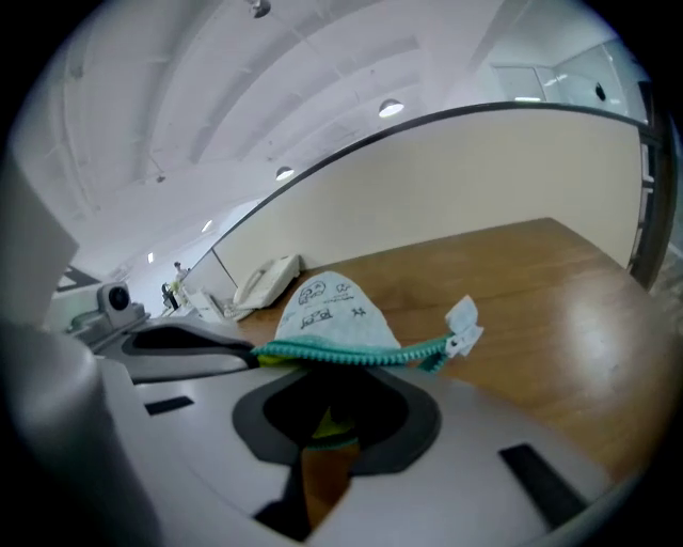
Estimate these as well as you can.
which farther pixel x=391, y=130 or pixel x=294, y=200:
pixel x=294, y=200
depth at pixel x=275, y=261 (inches):
21.5
far object pixel x=448, y=186 vs pixel x=281, y=258:
pixel x=281, y=258
pixel x=366, y=192 distance to camera (inches):
13.8
estimated depth of pixel x=445, y=166 (inches):
10.3
pixel x=294, y=200 → pixel x=391, y=130 length (inches):
11.9
